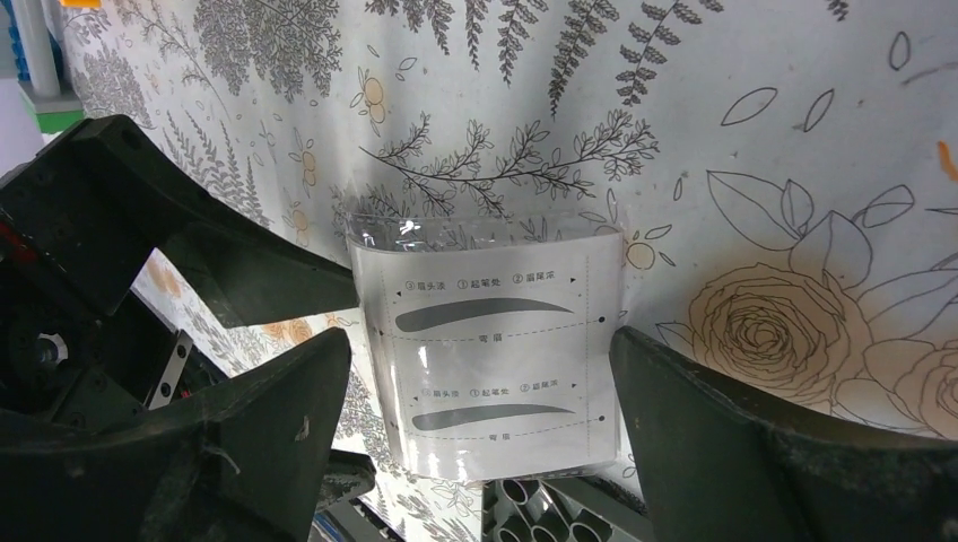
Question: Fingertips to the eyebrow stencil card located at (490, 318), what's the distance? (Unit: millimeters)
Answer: 13

